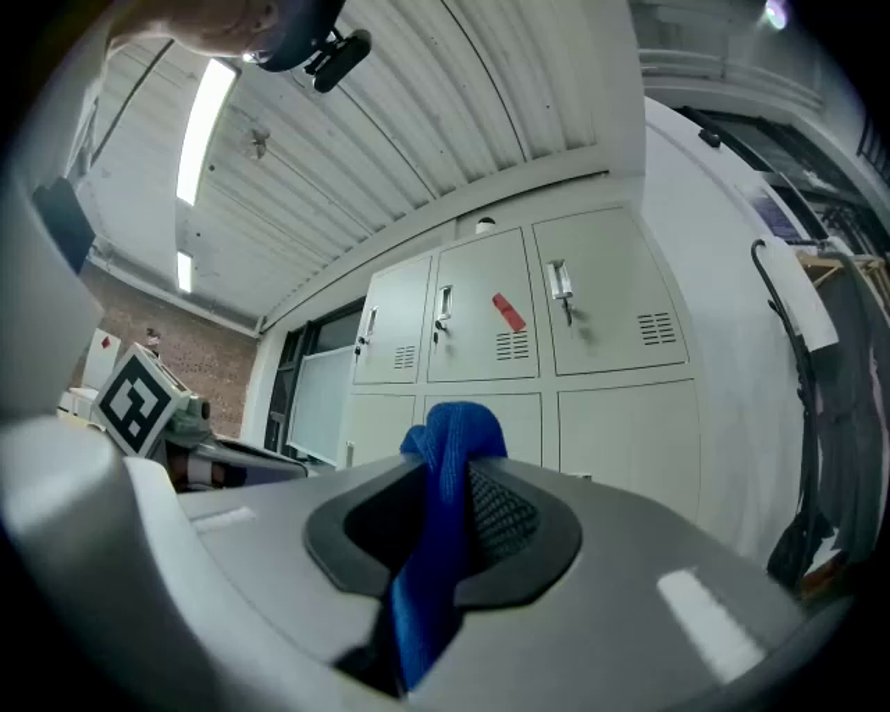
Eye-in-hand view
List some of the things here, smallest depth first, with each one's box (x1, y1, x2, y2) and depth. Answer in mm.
1. grey metal locker: [534, 209, 688, 375]; 349 mm
2. grey metal locker: [424, 394, 541, 466]; 374 mm
3. grey metal locker: [428, 229, 538, 382]; 467 mm
4. grey metal locker: [339, 395, 414, 467]; 527 mm
5. grey metal locker: [353, 257, 431, 384]; 616 mm

